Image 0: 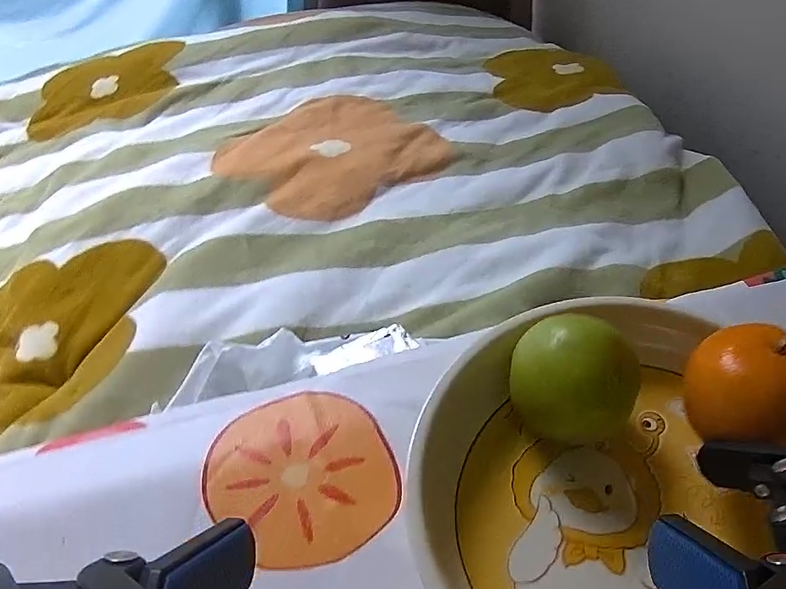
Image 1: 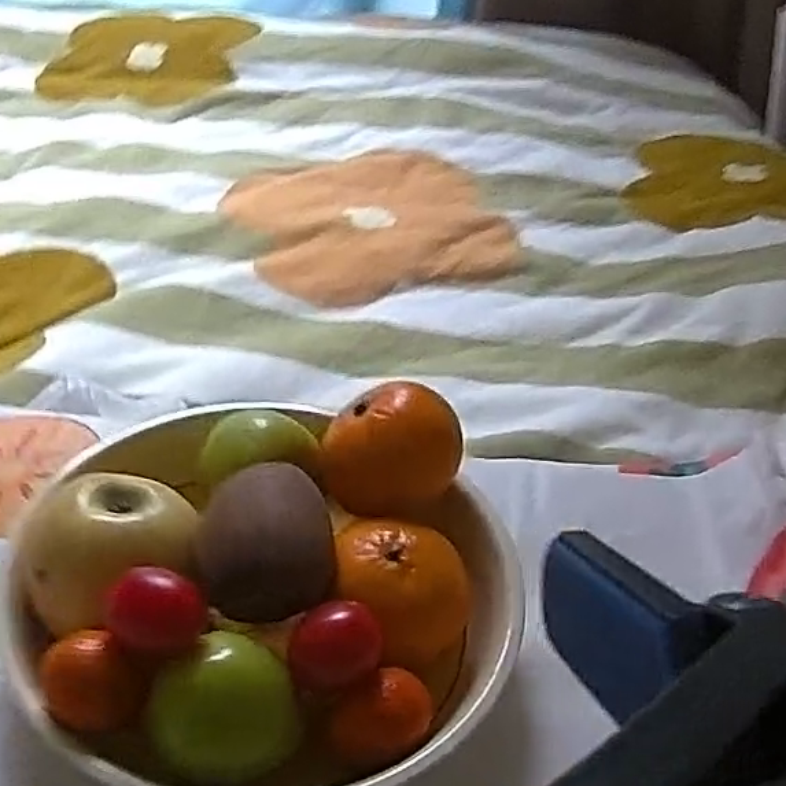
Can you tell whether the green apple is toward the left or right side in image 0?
right
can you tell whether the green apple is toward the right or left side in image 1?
left
